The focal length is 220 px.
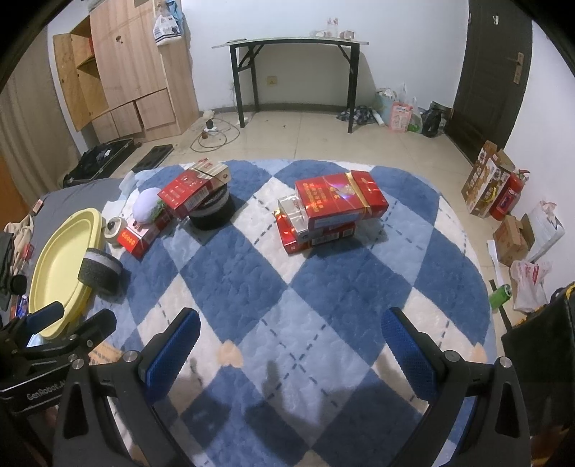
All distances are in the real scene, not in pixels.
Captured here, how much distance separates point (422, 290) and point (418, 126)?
6.019 ft

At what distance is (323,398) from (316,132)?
162.8 centimetres

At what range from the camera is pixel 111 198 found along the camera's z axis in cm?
43.5

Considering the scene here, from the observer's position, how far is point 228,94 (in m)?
1.666

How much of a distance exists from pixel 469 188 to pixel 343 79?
129.2 centimetres

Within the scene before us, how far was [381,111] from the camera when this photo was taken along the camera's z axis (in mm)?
1507

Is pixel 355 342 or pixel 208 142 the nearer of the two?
pixel 355 342

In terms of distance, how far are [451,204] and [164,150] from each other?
2003 mm

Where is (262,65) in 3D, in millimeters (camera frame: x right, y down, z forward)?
(-211, -1480, 1445)

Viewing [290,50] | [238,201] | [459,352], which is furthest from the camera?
[290,50]

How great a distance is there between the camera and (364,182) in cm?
25.6

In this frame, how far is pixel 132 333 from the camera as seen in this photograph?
24.3 cm

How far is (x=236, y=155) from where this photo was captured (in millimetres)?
1351

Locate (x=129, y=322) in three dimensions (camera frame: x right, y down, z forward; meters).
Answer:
(-0.226, 0.112, 0.253)

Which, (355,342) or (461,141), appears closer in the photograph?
(355,342)

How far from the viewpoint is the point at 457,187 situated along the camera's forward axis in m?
1.100

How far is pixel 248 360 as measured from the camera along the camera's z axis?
22.0cm
